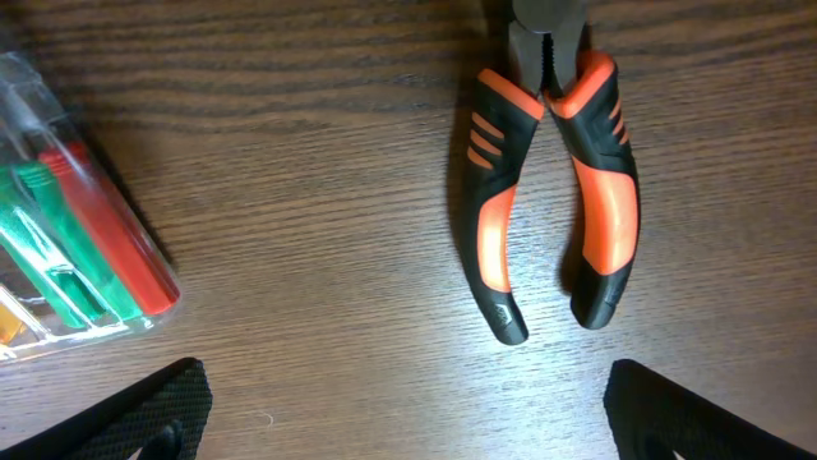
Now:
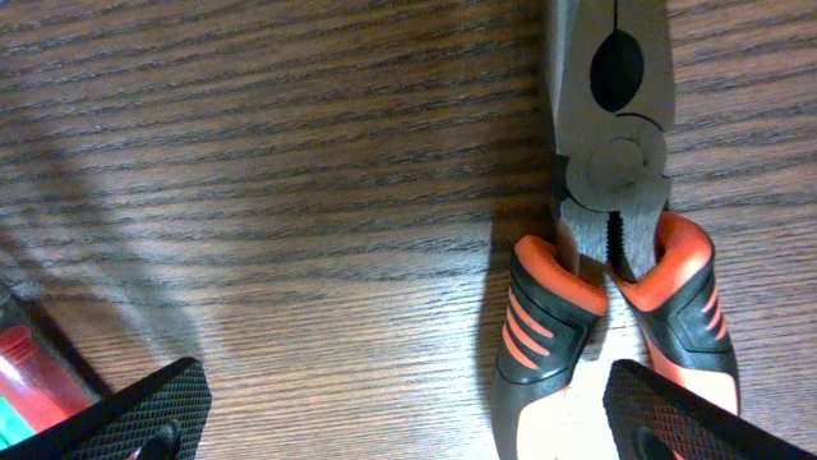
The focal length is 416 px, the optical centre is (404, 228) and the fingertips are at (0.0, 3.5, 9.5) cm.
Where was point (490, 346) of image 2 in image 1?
[457, 177]
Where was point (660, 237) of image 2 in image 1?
[580, 62]
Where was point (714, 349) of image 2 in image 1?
[619, 153]
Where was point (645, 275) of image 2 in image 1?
[569, 90]
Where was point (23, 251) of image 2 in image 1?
[80, 76]
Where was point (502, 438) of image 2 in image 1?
[466, 250]
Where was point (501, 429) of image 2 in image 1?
[465, 235]
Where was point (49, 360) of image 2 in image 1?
[102, 175]
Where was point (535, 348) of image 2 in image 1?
[491, 149]
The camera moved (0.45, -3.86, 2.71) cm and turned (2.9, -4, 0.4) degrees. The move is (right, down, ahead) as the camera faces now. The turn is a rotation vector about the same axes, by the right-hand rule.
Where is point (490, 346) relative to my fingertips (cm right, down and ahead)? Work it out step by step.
Same point in image 1: (457, 177)
Lens distortion: small
Corrected for the turn = (457, 177) rotated by (-2.9, 4, -0.4) degrees = (486, 197)
Disparity in y = 197 - 346 = -149 px
Pixels from centre = 197 - 228 = -31 px
Depth = (focal length × move down - pixels from centre × move ahead) / disparity = (416 × (-3.86) - (-31) × 2.71) / (-149) = (-1605.76 - (-84.01)) / (-149) = -1521.75 / (-149) = 10.2 cm
Right of the camera = (x - centre x) × depth / focal length = (490 - 404) × 10.2 / 416 = 2.1 cm
Down from the camera = (y - centre y) × depth / focal length = (346 - 228) × 10.2 / 416 = 2.9 cm
Offset = (right, down, depth) - fingertips = (2.1, 2.9, 10.2) - (0.0, 3.5, 9.5) = (2.1, -0.6, 0.7) cm
Between the fingers? maybe
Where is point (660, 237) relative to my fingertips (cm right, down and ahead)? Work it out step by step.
Same point in image 1: (580, 62)
Lens distortion: small
Corrected for the turn = (580, 62) rotated by (-2.9, 4, -0.4) degrees = (610, 80)
Disparity in y = 80 - 237 = -157 px
Pixels from centre = 80 - 228 = -148 px
Depth = (focal length × move down - pixels from centre × move ahead) / disparity = (416 × (-3.86) - (-148) × 2.71) / (-157) = (-1605.76 - (-401.08)) / (-157) = -1204.68 / (-157) = 7.7 cm
Right of the camera = (x - centre x) × depth / focal length = (660 - 404) × 7.7 / 416 = 4.7 cm
Down from the camera = (y - centre y) × depth / focal length = (237 - 228) × 7.7 / 416 = 0.2 cm
Offset = (right, down, depth) - fingertips = (4.7, 0.2, 7.7) - (0.0, 3.5, 9.5) = (4.7, -3.3, -1.8) cm
Between the fingers? no
